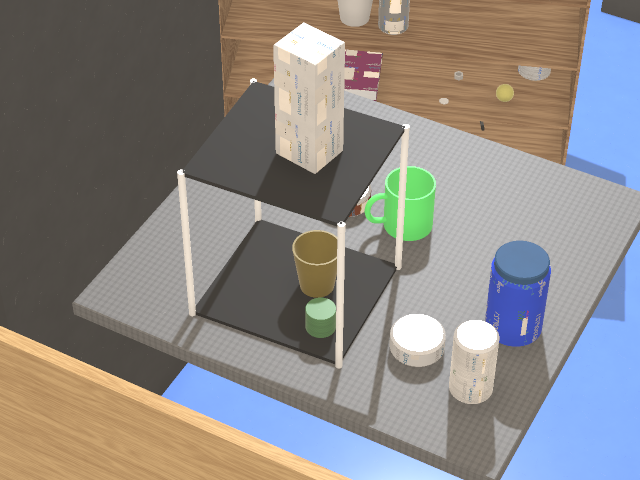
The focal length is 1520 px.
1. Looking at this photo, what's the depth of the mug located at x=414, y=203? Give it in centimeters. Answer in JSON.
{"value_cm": 246}
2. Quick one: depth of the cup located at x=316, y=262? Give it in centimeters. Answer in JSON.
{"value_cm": 244}
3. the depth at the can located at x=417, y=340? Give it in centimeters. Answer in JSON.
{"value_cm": 232}
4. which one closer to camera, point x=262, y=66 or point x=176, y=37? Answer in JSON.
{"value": "point x=176, y=37"}
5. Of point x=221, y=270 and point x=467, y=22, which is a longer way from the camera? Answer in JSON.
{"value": "point x=467, y=22"}
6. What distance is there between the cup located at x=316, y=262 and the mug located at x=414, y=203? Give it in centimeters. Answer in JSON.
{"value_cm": 19}
